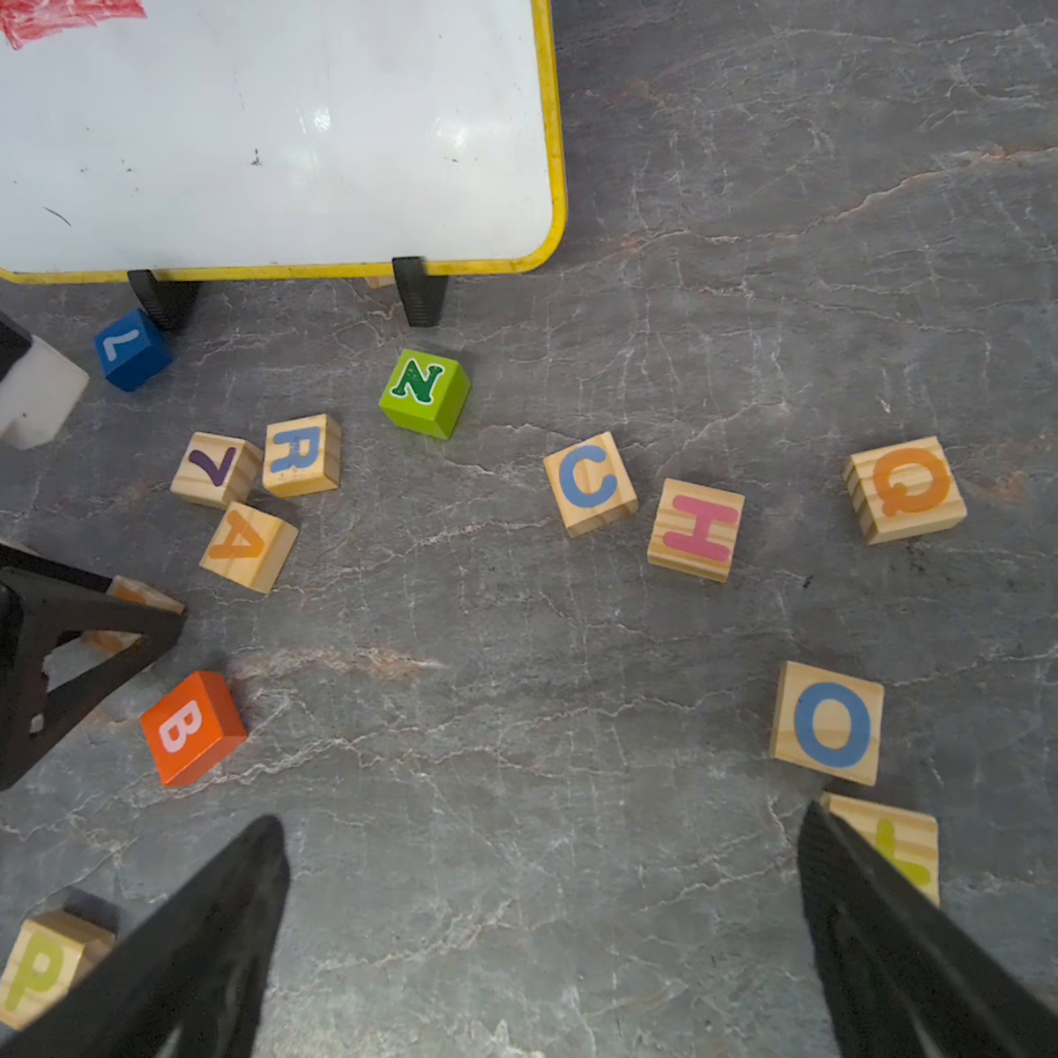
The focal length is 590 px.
Which way should I push the blue cube seen at (133,354) to get it farther from the block seen at (903,487): left or right, from the camera's view?
left
Pushing the block seen at (903,487) in a straight line until it touches the blue cube seen at (133,354): which way does the block seen at (903,487) travel in the camera's view, left or right?
left
